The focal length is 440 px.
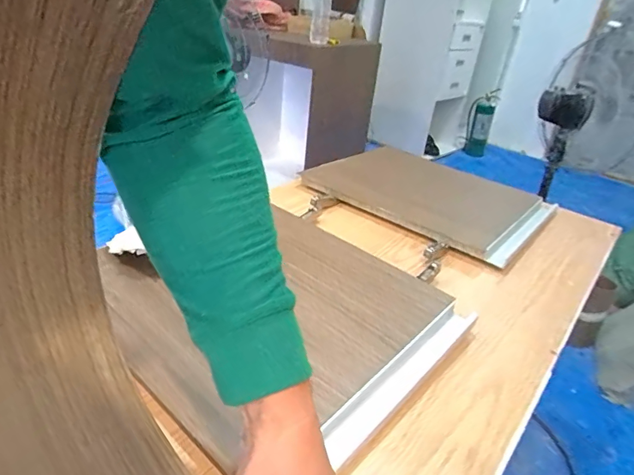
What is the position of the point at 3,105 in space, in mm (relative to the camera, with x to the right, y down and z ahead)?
(-160, -67, 222)

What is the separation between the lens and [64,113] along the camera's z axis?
248 mm

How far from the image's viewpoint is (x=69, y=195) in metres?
0.294

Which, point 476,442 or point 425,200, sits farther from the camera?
point 425,200

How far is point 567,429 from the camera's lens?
125.8cm

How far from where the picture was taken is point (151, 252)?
0.305m

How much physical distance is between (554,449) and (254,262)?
1.271 m

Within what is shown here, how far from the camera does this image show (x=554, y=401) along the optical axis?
4.382 feet

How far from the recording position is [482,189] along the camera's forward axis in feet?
3.381

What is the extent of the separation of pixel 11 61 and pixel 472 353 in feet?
1.819

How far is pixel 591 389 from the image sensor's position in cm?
140.9

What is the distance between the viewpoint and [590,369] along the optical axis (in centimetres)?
145.5

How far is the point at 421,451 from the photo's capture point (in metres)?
0.430

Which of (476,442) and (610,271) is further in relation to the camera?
(610,271)

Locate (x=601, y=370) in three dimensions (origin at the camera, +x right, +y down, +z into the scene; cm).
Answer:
(93.7, 43.9, 143.5)

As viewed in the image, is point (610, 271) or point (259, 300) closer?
point (259, 300)

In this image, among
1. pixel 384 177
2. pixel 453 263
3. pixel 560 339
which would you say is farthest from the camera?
pixel 384 177

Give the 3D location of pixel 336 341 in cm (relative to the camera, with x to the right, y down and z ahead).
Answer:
(2.2, 12.2, 51.2)

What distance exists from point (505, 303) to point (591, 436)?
35.94 inches

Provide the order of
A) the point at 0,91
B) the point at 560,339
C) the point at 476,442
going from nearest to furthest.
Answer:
the point at 0,91 < the point at 476,442 < the point at 560,339

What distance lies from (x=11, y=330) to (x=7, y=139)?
133 mm

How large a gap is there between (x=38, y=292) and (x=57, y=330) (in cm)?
3.2
